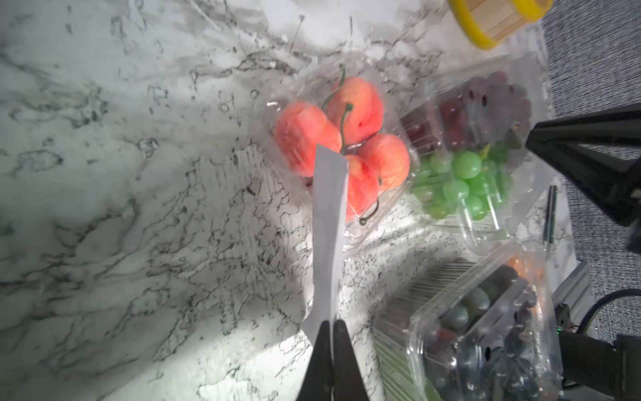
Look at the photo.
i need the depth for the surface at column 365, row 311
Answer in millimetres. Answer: ~179mm
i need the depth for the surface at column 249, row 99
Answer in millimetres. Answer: ~142mm
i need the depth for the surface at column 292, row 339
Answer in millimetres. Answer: ~146mm
